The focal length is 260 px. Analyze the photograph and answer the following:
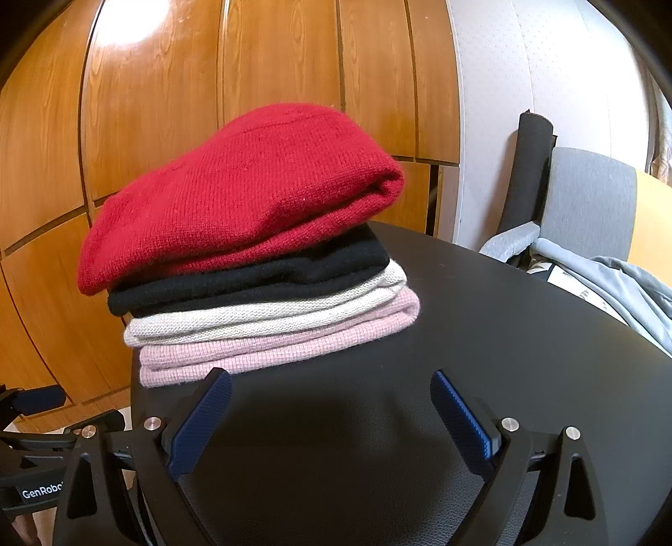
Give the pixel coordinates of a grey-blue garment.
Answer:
(622,290)

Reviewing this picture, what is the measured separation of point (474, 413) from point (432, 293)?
0.821ft

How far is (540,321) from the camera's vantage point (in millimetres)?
239

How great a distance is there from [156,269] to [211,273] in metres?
0.042

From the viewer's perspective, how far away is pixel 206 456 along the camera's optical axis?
131 mm

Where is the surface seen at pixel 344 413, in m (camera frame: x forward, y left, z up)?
(0.168, -0.009, -0.086)

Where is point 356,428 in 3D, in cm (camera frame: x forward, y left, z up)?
(15.6, -1.7, -9.2)

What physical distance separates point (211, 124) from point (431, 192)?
2.795 ft

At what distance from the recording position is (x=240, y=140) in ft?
0.544

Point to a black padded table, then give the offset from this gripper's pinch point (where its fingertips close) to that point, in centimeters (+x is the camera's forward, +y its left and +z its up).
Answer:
(504, 336), offset (9.5, -18.1, -1.0)

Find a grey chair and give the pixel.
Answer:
[588,198]

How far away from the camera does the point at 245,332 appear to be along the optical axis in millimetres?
182

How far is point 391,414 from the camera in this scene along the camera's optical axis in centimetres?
16.4

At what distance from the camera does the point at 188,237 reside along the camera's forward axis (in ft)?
0.451

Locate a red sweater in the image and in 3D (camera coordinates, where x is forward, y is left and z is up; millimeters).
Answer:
(252,198), at (149, 49, 59)

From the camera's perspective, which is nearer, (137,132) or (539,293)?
(539,293)

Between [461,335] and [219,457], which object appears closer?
[219,457]

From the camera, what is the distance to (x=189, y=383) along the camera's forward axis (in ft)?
0.607

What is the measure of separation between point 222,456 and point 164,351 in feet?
0.306

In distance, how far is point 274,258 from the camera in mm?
167

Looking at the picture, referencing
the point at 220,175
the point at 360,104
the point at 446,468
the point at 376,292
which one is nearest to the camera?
the point at 446,468
